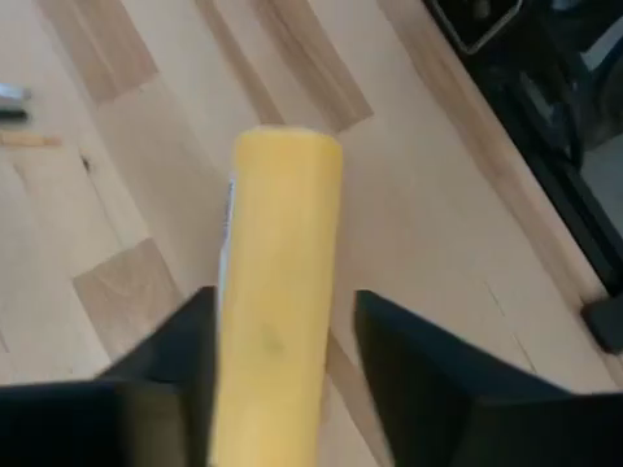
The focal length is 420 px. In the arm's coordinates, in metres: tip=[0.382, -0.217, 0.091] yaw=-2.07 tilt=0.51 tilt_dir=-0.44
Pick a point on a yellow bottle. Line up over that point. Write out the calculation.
Yellow bottle: at (275, 278)
Going straight down, the gripper lands at: (294, 308)
Offset right in the picture ≈ -0.008 m
Offset up in the picture ≈ 0.012 m
Picture right, in the arm's axes = (cos(yaw), sin(yaw)) = (cos(-2.07), sin(-2.07)) = (-0.479, -0.878)
Picture up, in the arm's axes = (-sin(yaw), cos(yaw)) = (0.878, -0.479)
Move = offset right × picture right + offset up × picture up = -0.008 × (-0.479, -0.878) + 0.012 × (0.878, -0.479) = (0.014, 0.001) m
New position = tip + move = (0.382, -0.217) + (0.014, 0.001) = (0.396, -0.216) m
Length of the move = √(0.014² + 0.001²) = 0.014 m
Lined up before the move (within 0.02 m)? 0.014 < 0.02, so yes
